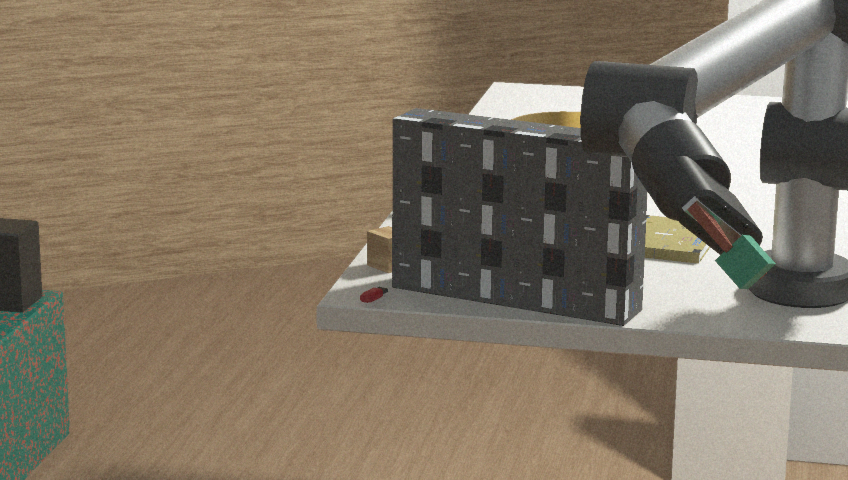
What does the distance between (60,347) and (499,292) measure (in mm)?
1953

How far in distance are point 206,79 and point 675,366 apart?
4.573ft

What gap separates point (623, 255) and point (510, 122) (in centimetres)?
19.8

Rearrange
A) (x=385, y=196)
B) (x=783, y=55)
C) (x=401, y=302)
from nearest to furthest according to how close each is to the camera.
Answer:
(x=783, y=55) < (x=401, y=302) < (x=385, y=196)

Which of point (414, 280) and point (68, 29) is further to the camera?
point (68, 29)

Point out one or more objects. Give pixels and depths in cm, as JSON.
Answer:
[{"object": "cube", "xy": [745, 262], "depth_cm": 167.7}]

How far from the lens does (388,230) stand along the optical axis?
2256mm

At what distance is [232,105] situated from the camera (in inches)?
192.77

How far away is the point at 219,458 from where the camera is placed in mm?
3872

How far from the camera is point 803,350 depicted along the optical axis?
2033 mm

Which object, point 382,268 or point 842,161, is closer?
point 842,161

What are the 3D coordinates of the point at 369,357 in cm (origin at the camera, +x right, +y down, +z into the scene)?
(-12.5, 26.9, 442.5)

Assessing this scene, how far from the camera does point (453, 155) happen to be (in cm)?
210.8

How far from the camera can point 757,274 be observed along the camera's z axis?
1.68 metres

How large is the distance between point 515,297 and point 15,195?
2854mm

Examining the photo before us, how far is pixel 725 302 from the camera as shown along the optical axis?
215.0 centimetres

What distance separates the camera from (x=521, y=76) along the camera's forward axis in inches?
204.18

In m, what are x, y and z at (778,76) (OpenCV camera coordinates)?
(0.672, -0.310, 3.661)
